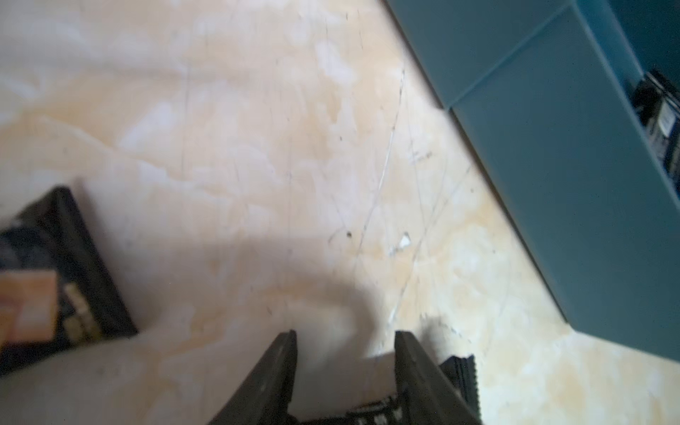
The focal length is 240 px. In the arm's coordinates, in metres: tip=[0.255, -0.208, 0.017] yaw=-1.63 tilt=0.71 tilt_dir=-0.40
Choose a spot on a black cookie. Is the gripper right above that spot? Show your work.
Black cookie: pixel (459, 372)
Spot straight below the gripper: (337, 337)
Error right in the picture ≈ 0.048 m
Error up in the picture ≈ -0.011 m
Picture right, in the arm's axes = (cos(yaw), sin(yaw)) = (cos(-1.63), sin(-1.63)) = (-0.059, -0.998)
Picture up, in the arm's axes = (-sin(yaw), cos(yaw)) = (0.998, -0.059)
Move = error right × picture right + error up × picture up = 0.048 × (-0.059, -0.998) + (-0.011) × (0.998, -0.059) = (-0.014, -0.047) m
Goal = tip + move = (0.255, -0.208) + (-0.014, -0.047) = (0.241, -0.255) m
Distance to move = √((-0.014)² + (-0.047)²) = 0.049 m
Lined up (within 0.02 m)? 0.049 ≥ 0.02, so no
